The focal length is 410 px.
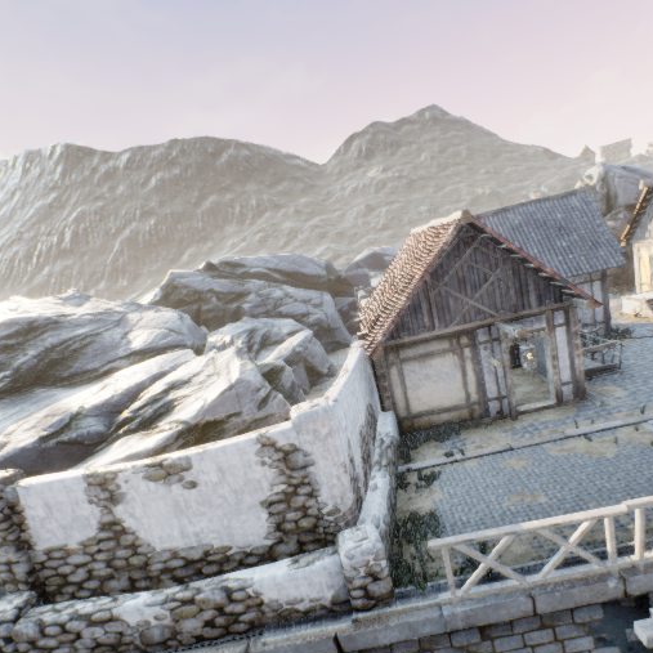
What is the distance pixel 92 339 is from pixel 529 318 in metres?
18.1

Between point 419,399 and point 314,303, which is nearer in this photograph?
point 419,399

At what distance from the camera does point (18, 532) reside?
760 centimetres

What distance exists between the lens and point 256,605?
6635mm

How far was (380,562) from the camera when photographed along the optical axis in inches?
249

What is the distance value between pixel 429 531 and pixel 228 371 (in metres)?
7.65

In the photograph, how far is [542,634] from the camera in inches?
245

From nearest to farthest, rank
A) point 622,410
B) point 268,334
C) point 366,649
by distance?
point 366,649, point 622,410, point 268,334

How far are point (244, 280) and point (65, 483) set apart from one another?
22.6m

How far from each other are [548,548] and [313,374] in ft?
45.4

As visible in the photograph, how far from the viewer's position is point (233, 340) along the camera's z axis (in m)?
21.4

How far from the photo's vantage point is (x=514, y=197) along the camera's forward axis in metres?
79.2

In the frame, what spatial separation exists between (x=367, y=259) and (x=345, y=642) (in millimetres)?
35032

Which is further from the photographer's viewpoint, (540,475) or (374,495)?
(540,475)

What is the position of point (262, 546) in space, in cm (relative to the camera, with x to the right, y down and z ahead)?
(-118, 411, 750)

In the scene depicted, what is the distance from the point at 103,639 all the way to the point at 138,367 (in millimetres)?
11036

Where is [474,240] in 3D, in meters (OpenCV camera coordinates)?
(3.93, -2.25, 10.84)

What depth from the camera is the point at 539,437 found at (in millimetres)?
10266

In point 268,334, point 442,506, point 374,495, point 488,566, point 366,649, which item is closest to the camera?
point 488,566

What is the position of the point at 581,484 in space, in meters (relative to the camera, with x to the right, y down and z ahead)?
(5.35, 3.33, 8.17)

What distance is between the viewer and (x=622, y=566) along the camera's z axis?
5.91 m

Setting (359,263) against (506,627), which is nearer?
(506,627)

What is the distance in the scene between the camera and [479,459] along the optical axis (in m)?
10.1
